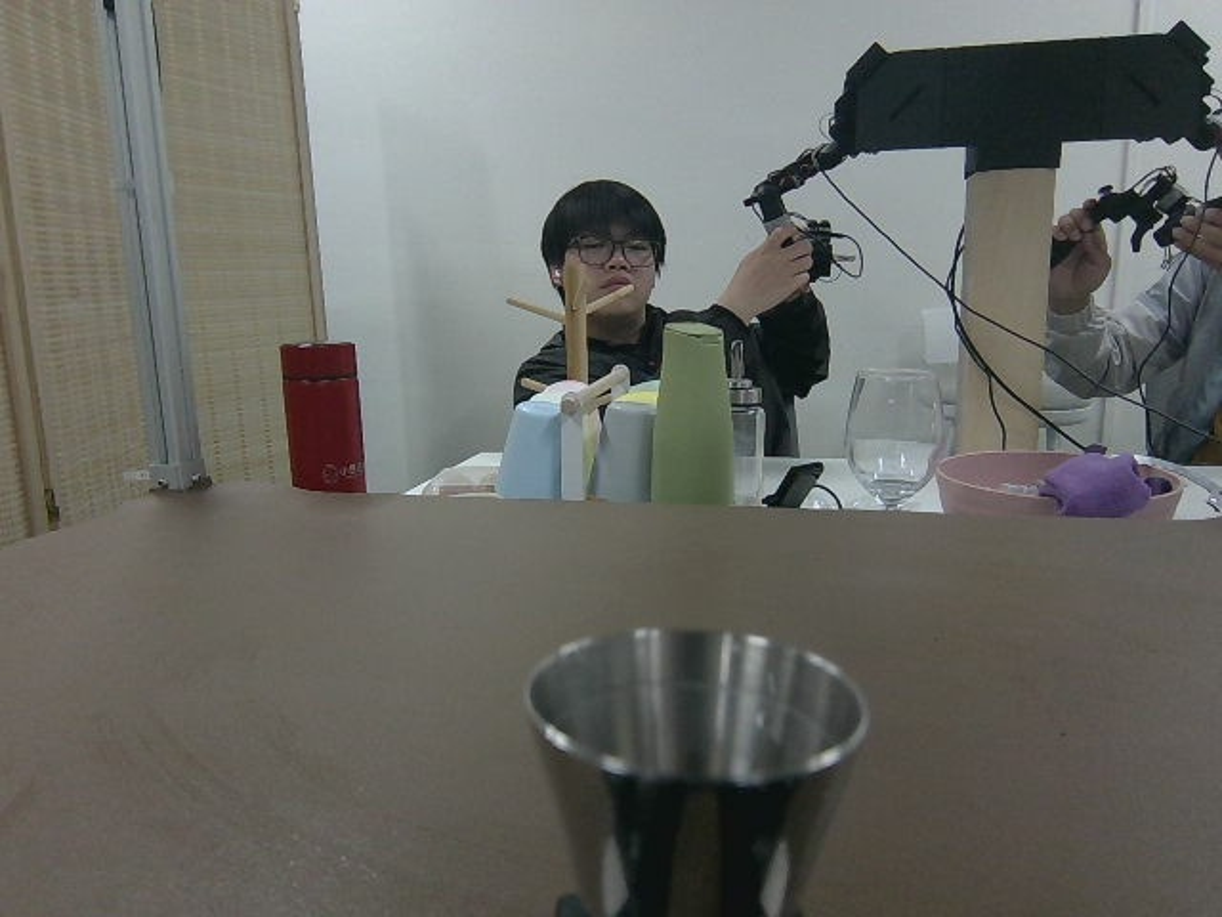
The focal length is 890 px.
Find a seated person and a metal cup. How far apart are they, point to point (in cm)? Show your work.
Seated person: at (602, 258), depth ≈ 142.0 cm
Metal cup: at (695, 755), depth ≈ 14.0 cm
Difference across the image ≈ 37.5 cm
Depth difference = 142.0 - 14.0 = 128.0 cm
Distance = sqrt(difference across the image^2 + depth difference^2) = sqrt(37.5^2 + 128.0^2) = 133.4 cm
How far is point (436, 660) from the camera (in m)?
0.418
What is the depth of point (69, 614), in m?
0.486
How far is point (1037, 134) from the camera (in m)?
1.105
